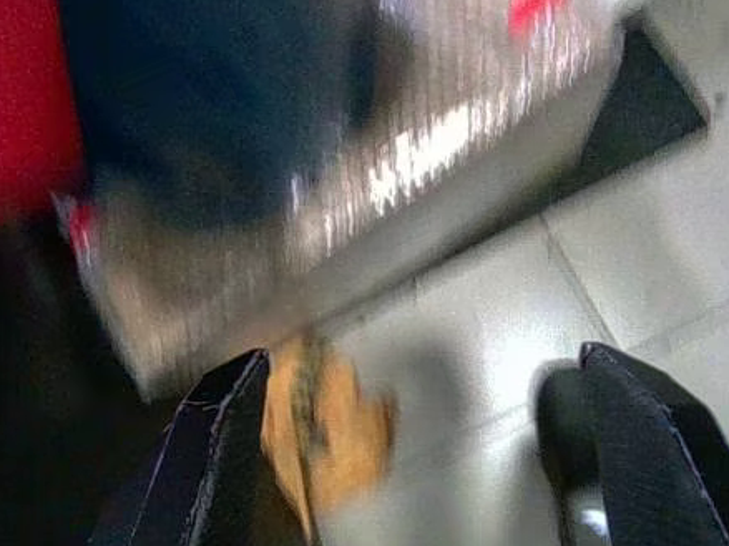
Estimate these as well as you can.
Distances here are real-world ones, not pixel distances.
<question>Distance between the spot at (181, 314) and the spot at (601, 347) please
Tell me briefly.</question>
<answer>Close to 40.6 centimetres.</answer>
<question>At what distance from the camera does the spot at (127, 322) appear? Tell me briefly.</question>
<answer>47.6 centimetres from the camera.</answer>
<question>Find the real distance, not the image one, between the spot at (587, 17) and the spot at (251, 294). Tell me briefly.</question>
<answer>It's about 30.7 centimetres.</answer>
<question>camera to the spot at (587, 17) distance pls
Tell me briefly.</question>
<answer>Close to 46.5 centimetres.</answer>
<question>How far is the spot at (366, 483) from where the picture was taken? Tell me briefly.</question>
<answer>Around 71.4 centimetres.</answer>
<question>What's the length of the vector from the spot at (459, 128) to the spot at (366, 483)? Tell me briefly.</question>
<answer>I'd say 41.2 centimetres.</answer>
